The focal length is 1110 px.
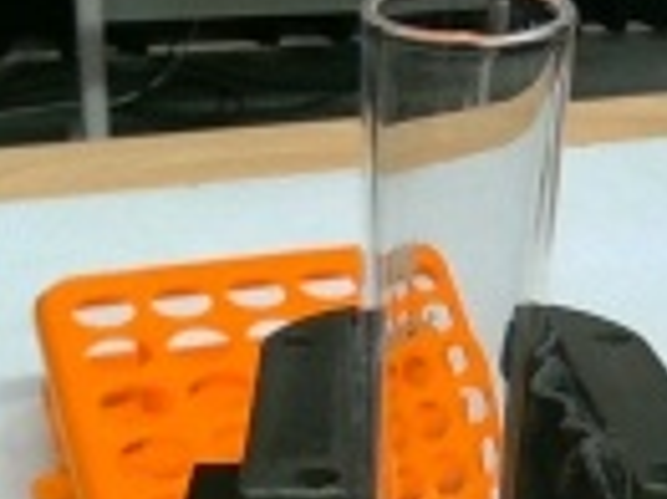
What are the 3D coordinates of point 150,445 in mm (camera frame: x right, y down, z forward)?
(-44, 48, 265)

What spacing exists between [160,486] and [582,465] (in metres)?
0.19

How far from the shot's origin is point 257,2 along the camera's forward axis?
75.40 inches

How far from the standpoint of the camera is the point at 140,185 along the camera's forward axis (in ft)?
1.75

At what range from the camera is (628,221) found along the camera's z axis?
1.624 feet

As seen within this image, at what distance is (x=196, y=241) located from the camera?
17.72 inches

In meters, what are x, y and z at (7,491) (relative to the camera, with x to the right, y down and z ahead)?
(-0.095, 0.070, 0.316)

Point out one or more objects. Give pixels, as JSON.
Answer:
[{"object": "upright glass test tube", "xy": [460, 292]}]

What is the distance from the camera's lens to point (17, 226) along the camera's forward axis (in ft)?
1.48

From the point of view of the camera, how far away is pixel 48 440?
1.106ft

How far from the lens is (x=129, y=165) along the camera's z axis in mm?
551

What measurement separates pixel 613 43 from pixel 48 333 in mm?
2536

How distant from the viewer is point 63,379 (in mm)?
285

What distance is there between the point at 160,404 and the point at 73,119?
184.5 cm
